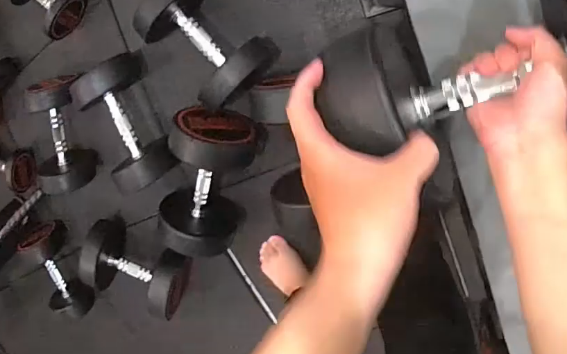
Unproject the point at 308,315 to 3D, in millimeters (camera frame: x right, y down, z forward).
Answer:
(13, 84, 255)

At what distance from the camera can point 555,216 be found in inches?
9.29

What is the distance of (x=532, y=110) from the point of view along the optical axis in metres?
0.267

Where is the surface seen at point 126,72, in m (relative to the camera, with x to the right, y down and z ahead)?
(-0.369, -0.231, 0.903)

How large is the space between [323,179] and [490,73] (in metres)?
0.168

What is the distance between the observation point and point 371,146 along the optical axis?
29.6 centimetres

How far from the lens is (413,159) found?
28.3cm

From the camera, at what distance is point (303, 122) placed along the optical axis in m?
0.303

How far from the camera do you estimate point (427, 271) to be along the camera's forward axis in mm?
505

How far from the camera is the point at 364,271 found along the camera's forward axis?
258 millimetres

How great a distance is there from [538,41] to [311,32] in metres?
0.543

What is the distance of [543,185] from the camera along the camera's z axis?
9.81 inches

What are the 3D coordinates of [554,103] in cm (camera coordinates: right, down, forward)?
(19.0, -5.7, 25.9)

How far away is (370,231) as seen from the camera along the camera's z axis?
263mm
